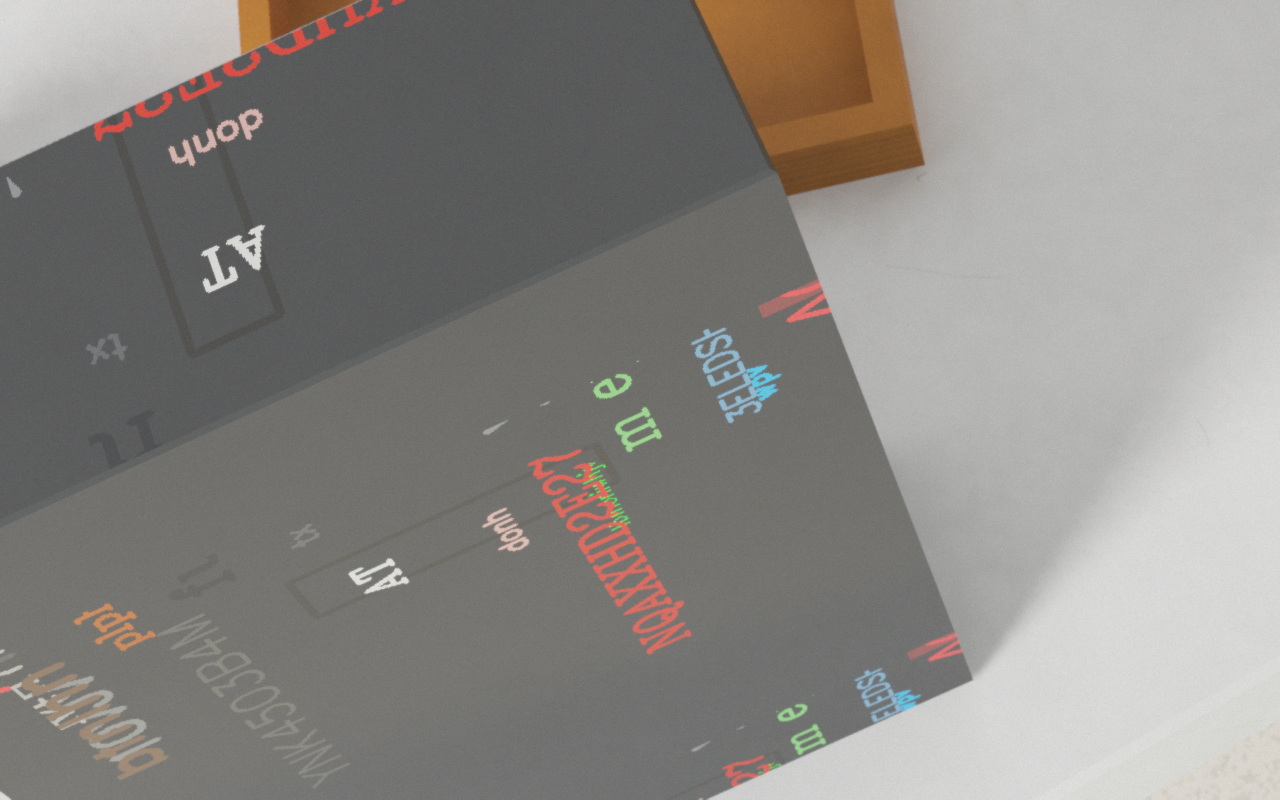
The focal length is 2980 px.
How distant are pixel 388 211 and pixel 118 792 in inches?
5.15

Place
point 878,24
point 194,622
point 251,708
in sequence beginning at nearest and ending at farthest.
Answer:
point 194,622
point 251,708
point 878,24

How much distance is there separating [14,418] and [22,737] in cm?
7.0

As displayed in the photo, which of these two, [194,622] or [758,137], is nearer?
[758,137]

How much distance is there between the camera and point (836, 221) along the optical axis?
65.6 centimetres

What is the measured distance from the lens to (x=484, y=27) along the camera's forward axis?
445mm

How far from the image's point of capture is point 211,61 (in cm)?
71.6

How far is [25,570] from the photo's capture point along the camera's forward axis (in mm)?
440

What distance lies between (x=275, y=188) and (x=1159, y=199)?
258 millimetres

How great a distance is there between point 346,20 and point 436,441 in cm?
6.5

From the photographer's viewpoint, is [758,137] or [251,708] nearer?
[758,137]

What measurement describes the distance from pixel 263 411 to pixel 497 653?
0.337 feet

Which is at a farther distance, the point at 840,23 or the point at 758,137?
the point at 840,23

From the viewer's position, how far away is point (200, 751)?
0.507 m

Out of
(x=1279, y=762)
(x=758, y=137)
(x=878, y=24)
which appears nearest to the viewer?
(x=758, y=137)

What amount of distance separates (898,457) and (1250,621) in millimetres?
82

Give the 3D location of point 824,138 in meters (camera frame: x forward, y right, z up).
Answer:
(0.645, 0.040, 0.056)

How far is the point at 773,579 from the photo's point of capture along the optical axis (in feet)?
1.741

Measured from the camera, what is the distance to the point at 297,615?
0.480 m

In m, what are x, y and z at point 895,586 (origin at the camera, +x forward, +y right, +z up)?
(0.551, 0.047, -0.034)

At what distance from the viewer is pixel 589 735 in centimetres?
55.7

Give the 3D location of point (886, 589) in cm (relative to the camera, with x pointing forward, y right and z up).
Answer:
(55.1, 4.5, -3.5)

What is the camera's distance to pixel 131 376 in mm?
433
